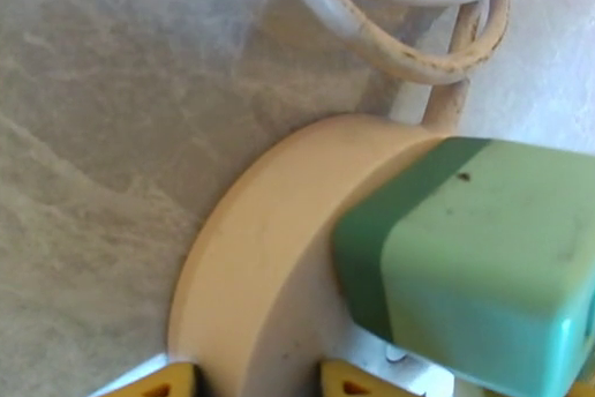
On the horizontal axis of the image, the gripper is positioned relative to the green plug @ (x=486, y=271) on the left.
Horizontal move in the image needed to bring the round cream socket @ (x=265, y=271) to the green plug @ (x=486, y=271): right.
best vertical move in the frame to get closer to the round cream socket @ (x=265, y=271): up
